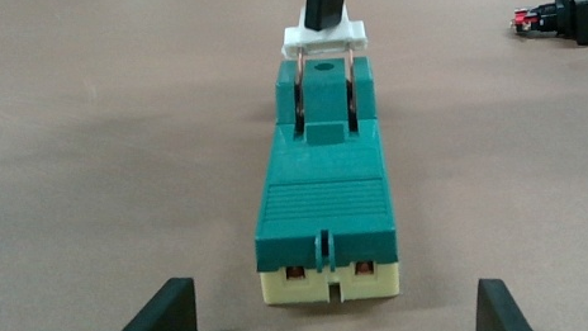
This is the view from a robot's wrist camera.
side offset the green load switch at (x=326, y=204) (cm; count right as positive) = -0.3
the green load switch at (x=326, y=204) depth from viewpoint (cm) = 15.9
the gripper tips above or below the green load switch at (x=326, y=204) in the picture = below
